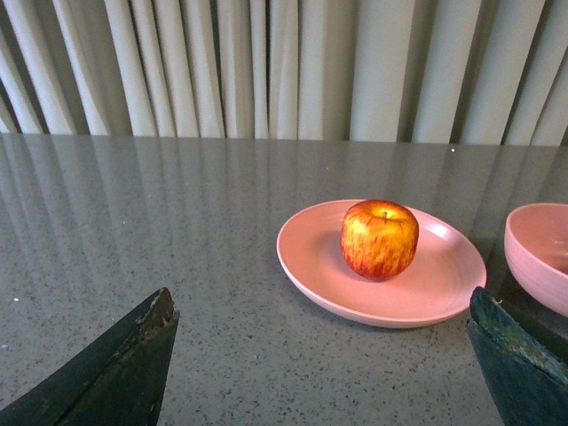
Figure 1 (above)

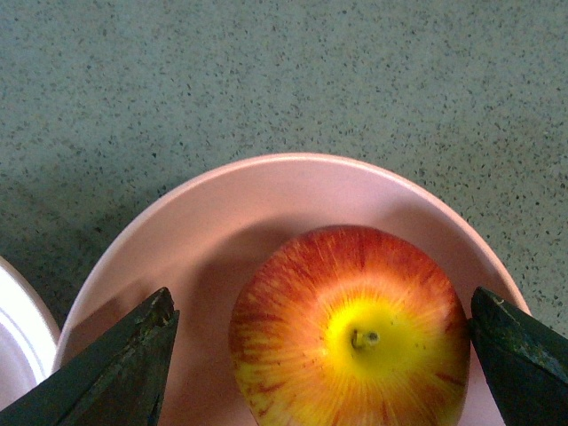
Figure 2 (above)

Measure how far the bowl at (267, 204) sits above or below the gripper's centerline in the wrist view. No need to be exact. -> Up: 10 mm.
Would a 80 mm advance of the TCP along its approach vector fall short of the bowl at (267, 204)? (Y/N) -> N.
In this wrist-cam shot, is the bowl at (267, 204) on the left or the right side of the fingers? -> Left.
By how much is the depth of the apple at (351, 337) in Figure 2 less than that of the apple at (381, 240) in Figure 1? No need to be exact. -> 212 mm.
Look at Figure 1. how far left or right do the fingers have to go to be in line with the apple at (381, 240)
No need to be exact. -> Right: 73 mm.
